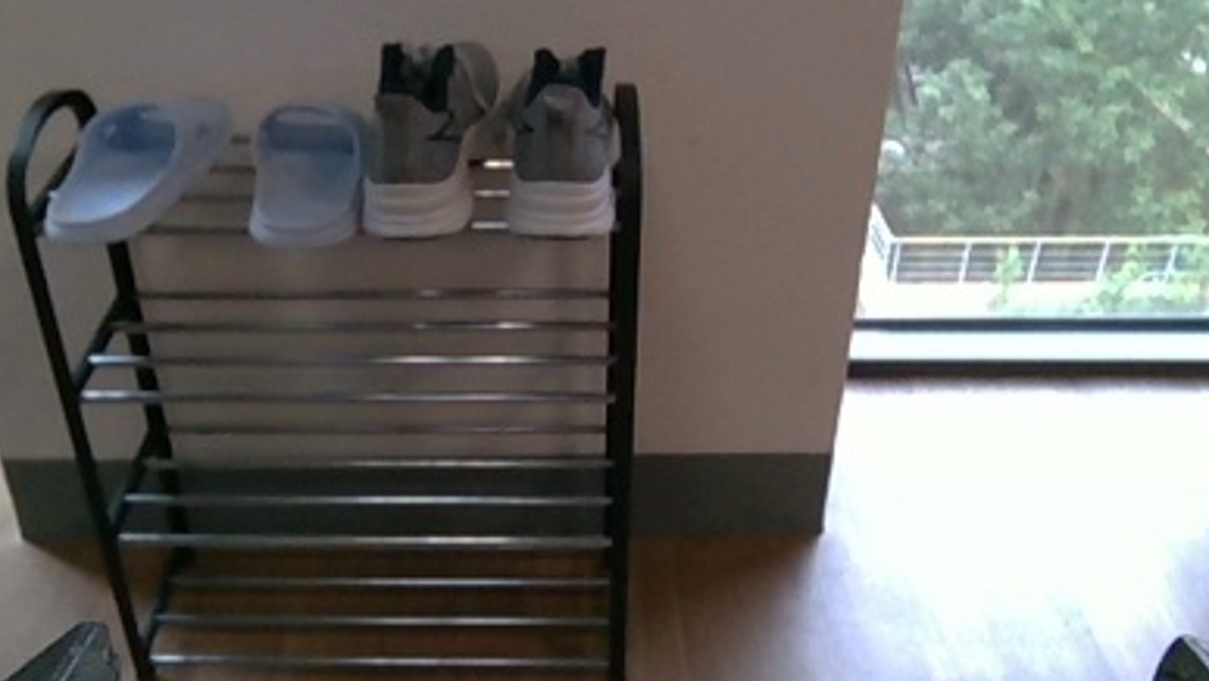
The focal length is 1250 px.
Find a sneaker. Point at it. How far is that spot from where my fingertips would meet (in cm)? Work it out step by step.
Where the fingertips would meet: pixel (632, 669), depth: about 10.0 cm
Sneaker: pixel (432, 92), depth: about 94.5 cm
Forward = object depth - fingertip depth = 94.5 - 10.0 = 84.5 cm
Right of the fingertips: about -8.5 cm
Down from the fingertips: about -24.9 cm
Distance = sqrt(forward^2 + right^2 + down^2) = sqrt(84.5^2 + (-8.5)^2 + (-24.9)^2) = 88.5 cm
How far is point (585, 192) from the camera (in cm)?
98.2
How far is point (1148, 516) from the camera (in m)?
1.383
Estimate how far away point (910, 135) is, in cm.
161.3
